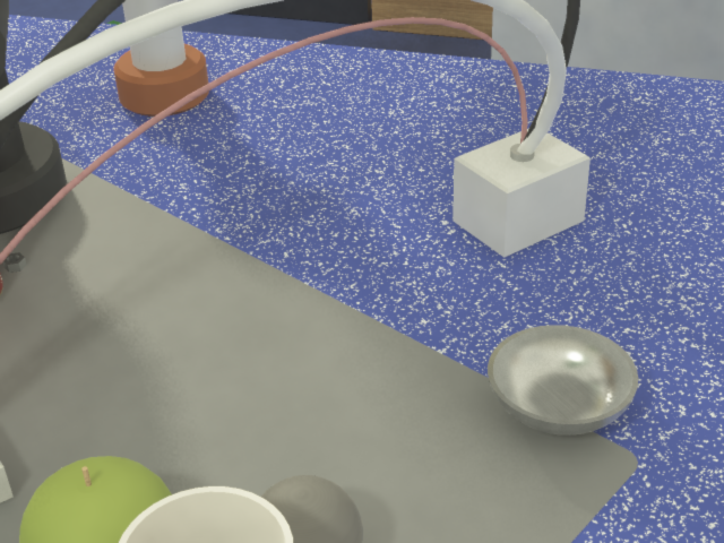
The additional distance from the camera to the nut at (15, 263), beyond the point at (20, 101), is 277 mm.
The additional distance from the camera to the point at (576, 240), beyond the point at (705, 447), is 159 mm.
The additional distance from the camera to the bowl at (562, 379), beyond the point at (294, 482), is 123 mm.
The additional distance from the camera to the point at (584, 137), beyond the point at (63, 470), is 355 mm.
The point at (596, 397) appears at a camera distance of 632 mm.
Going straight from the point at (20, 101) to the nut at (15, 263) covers 298 mm.
